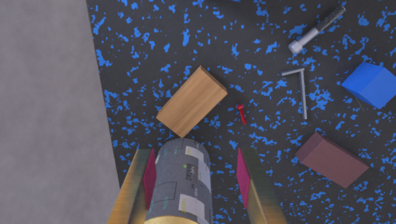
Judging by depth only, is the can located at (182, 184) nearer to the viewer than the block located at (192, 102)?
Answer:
Yes
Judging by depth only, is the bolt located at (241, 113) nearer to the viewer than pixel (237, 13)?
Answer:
No
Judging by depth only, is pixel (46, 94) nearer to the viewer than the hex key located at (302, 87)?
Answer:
No
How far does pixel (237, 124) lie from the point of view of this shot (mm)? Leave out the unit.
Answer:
260
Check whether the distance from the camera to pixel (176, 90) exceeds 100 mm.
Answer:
Yes
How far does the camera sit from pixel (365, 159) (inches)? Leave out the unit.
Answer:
11
